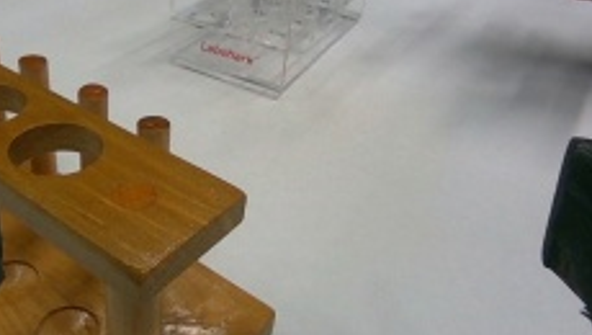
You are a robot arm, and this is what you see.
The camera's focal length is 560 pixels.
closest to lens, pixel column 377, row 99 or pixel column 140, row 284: pixel column 140, row 284
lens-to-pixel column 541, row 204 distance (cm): 28.8
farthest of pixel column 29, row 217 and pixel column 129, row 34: pixel column 129, row 34
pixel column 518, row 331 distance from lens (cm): 22.2
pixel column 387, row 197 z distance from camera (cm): 27.5
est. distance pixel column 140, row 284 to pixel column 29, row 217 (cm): 3.4
